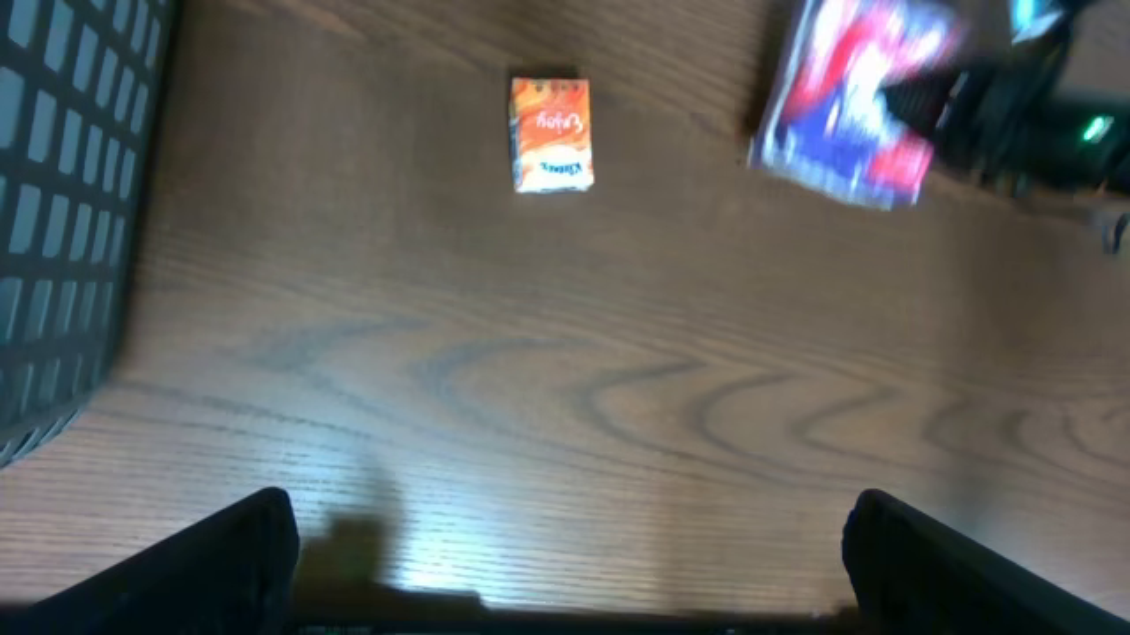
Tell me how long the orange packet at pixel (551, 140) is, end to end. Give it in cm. 8
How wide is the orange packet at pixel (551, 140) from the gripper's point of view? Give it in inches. 2
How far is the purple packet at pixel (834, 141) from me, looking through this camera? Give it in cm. 44
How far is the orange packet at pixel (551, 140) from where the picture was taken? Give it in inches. 15
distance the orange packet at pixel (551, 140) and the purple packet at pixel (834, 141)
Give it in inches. 9
